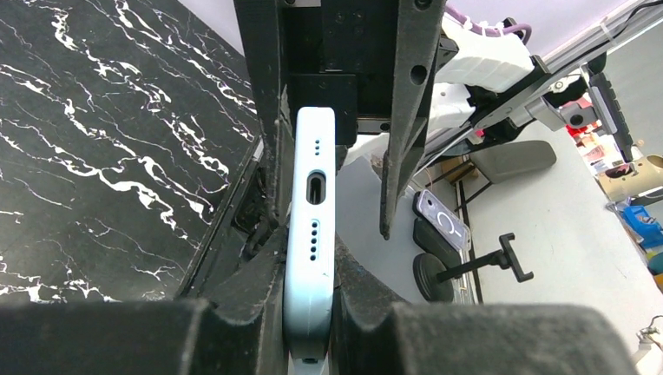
The distance from the camera to the spot at (619,307) comes out to 192.0 cm.
Of the spot at (598,206) and the spot at (491,62), the camera is closer to the spot at (491,62).
The distance from the camera to the spot at (3,90) is 35.9 cm.
distance from the spot at (312,162) to the spot at (75,40) is roughly 49.8 cm
The photo places the spot at (497,371) at a depth of 3.0 cm.
The spot at (75,40) has a depth from the camera of 44.8 cm.
The depth of the spot at (312,162) is 10.4 cm.
